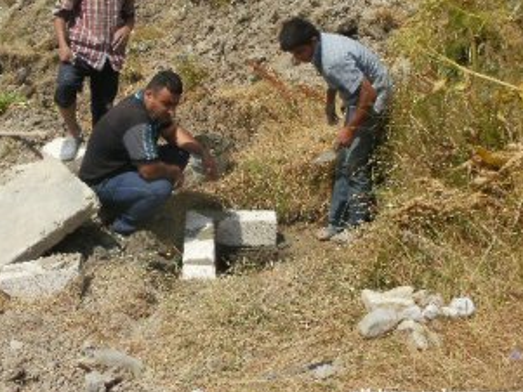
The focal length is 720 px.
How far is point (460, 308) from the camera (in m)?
3.26
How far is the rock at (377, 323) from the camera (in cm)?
326.2
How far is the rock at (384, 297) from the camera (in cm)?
343.2
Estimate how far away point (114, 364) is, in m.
3.44
